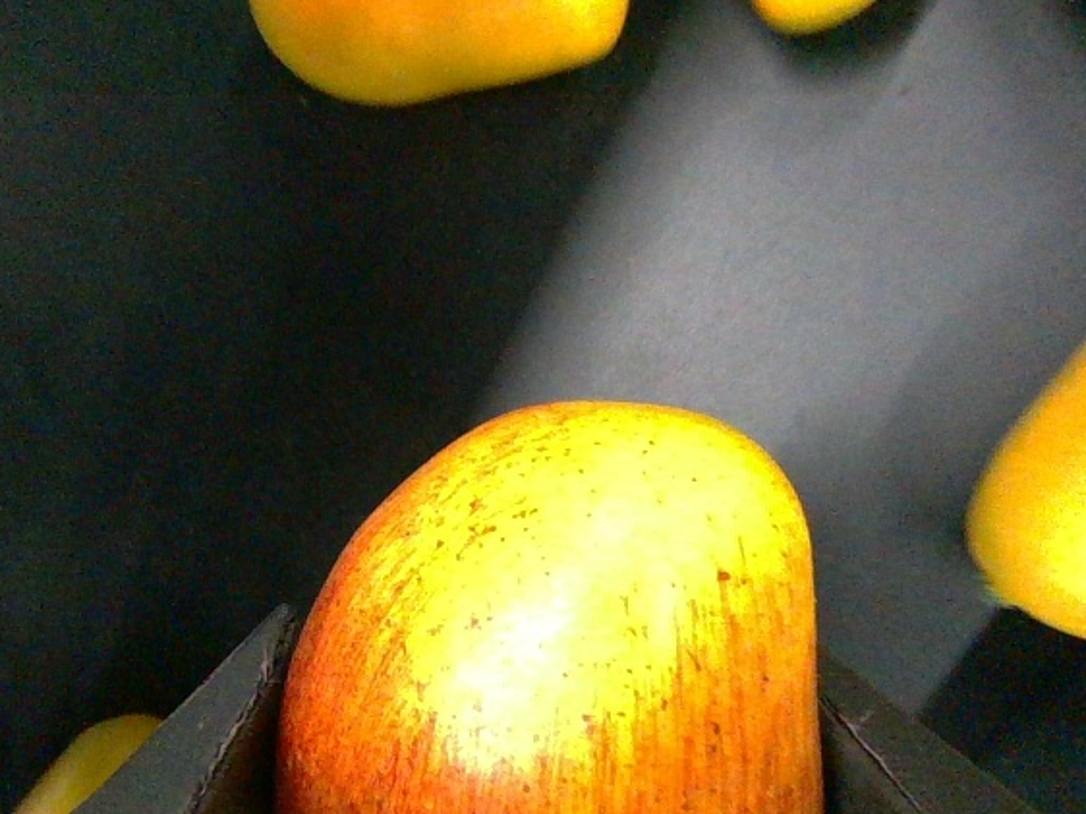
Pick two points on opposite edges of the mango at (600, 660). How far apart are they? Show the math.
Actual size ≈ 5.5 cm
Opposite edges: (292, 660), (818, 660)
Size in pixels = 818 - 292 = 526 px
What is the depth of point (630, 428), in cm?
8.3
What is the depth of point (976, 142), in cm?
19.4
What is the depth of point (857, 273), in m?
0.208
